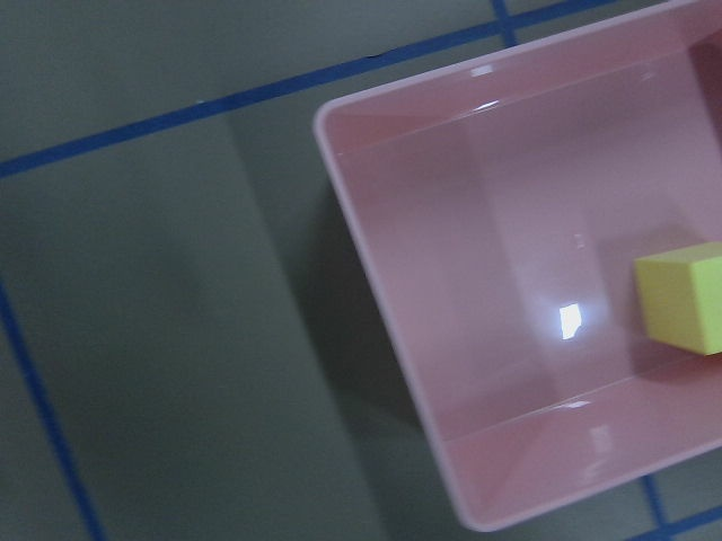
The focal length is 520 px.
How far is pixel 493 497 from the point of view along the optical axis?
31.1cm

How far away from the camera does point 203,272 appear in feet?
1.215

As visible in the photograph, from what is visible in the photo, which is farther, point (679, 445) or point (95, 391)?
point (95, 391)

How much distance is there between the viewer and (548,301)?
38.6 cm

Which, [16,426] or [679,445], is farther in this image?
[16,426]

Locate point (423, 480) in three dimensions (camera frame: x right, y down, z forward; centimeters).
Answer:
(4.6, 15.5, 38.9)

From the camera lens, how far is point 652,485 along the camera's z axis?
0.403 m

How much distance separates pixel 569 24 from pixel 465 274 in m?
0.196

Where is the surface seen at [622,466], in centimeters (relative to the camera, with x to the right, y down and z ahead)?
(15.2, 11.3, 30.4)

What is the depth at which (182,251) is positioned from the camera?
369mm

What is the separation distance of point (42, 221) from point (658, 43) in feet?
1.420

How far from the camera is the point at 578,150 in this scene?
380mm

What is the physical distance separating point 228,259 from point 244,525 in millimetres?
195

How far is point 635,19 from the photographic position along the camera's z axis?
0.918 ft

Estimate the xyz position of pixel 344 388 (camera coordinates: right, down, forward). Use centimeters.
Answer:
(-1.2, 8.4, 38.2)

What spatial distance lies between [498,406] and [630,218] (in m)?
0.170

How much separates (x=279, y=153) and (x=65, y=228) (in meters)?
0.156

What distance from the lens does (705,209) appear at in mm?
389

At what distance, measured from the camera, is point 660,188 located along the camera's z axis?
386 millimetres

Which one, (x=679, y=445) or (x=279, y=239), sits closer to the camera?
(x=679, y=445)

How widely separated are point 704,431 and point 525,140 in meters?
0.219
